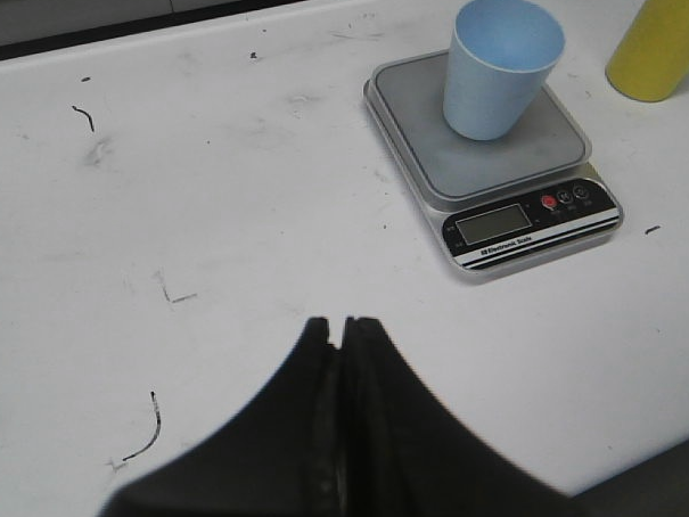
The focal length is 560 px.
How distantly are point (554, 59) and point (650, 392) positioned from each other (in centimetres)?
22.9

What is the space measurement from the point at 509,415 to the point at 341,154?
237 mm

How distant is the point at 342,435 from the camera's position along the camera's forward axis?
96mm

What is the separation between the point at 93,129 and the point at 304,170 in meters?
0.176

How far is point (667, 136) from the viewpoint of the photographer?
0.493 m

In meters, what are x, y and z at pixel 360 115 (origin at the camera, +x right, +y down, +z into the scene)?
(0.014, -0.125, 0.483)

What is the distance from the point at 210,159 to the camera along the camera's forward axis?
45.0 cm

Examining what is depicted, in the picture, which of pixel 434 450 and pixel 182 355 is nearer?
pixel 434 450

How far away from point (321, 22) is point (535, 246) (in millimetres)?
305

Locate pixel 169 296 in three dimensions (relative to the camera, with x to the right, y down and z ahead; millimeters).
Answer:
(-122, 26, 392)

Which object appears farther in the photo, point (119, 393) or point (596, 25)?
point (596, 25)

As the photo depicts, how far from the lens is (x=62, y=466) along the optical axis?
33.7 cm

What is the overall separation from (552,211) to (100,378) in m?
0.336

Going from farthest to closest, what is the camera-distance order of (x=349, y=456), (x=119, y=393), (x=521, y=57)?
(x=521, y=57) → (x=119, y=393) → (x=349, y=456)

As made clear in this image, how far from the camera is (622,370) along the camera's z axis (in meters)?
0.386

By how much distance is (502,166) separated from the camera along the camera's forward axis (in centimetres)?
41.8

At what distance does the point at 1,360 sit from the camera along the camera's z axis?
14.34 inches

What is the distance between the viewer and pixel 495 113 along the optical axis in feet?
1.287

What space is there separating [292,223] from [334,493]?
36.4cm

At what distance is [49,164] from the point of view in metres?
0.438

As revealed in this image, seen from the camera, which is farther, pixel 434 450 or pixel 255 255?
pixel 255 255

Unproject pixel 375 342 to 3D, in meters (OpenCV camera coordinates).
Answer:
(0.006, 0.016, 0.108)

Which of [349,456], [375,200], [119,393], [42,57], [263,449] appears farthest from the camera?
[42,57]
